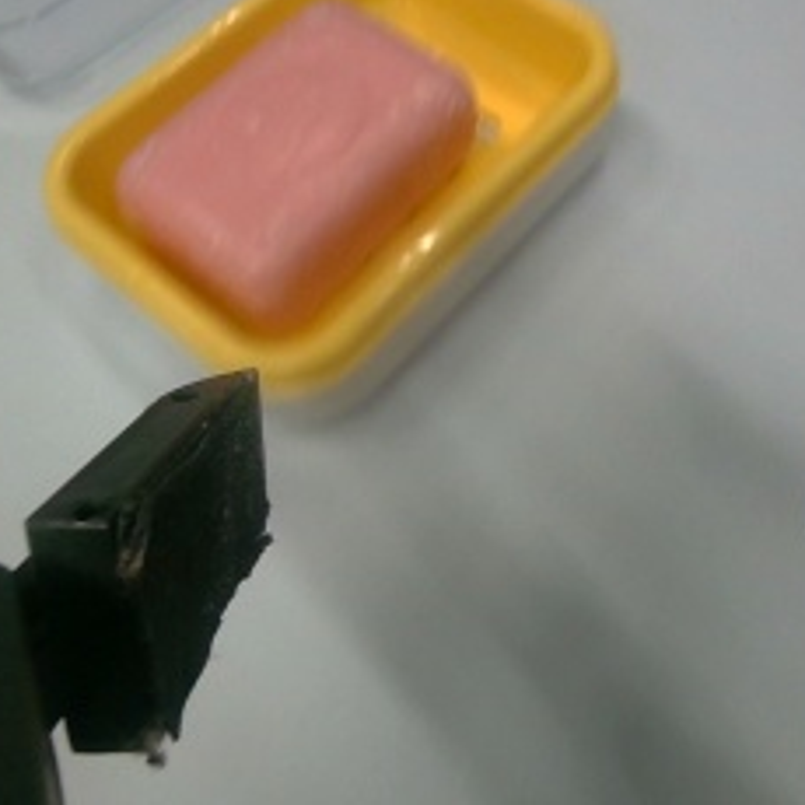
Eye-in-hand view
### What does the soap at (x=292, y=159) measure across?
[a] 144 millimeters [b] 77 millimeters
[b] 77 millimeters

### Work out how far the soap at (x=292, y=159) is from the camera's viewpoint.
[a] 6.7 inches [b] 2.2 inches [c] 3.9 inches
[a] 6.7 inches

